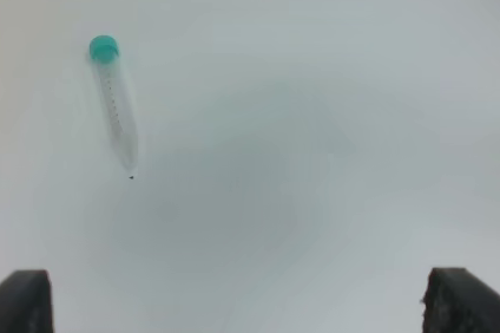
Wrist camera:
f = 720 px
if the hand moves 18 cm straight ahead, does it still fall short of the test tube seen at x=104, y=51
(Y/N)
Y

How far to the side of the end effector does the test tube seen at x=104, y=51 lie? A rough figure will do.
7 cm to the left, approximately.

